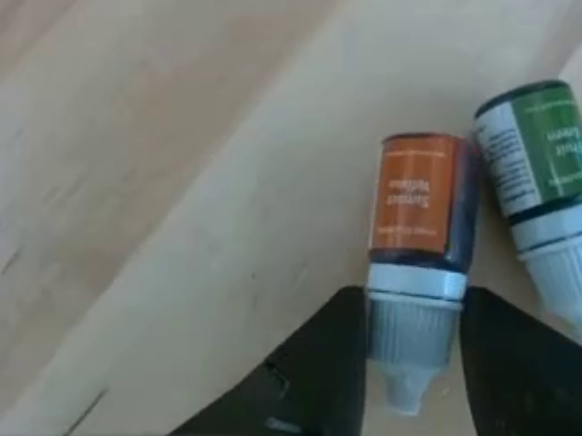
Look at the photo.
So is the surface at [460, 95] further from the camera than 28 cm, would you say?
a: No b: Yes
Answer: a
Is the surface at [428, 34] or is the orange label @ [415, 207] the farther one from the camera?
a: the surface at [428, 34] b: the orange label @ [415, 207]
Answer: a
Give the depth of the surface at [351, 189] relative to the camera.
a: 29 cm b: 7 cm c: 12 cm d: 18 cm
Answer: c
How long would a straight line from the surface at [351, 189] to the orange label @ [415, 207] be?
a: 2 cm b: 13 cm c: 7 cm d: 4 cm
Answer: a
